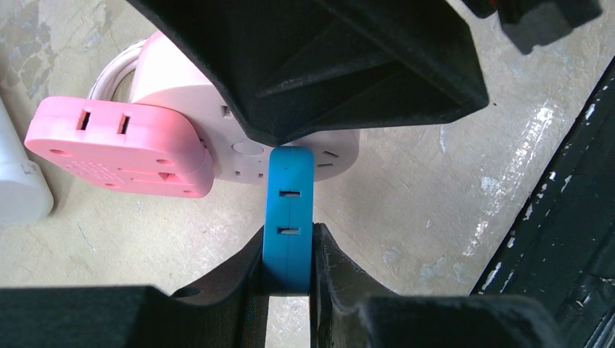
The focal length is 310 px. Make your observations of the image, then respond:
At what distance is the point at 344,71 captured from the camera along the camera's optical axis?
58 mm

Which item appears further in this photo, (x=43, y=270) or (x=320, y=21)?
(x=43, y=270)

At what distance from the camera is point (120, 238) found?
25.0 cm

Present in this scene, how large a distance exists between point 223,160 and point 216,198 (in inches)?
3.96

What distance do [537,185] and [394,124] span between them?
0.541 ft

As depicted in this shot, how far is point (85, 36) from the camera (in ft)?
0.884

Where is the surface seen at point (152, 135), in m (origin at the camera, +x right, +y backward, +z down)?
(-0.052, -0.102, -0.014)

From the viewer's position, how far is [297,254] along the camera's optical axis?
4.11 inches

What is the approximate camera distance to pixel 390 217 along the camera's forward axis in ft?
0.675

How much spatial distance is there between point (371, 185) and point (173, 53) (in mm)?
146

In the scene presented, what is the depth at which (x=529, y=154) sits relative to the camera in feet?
0.624

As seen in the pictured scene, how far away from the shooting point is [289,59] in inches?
2.75

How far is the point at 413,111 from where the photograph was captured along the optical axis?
6.7 cm

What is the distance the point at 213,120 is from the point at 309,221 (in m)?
0.050

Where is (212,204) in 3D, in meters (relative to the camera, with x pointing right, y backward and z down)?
(-0.075, -0.234, 0.020)

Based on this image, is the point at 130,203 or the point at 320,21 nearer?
the point at 320,21

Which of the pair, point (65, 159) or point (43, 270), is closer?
point (65, 159)

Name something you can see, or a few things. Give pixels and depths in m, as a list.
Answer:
- blue plug [290, 190]: 0.111 m
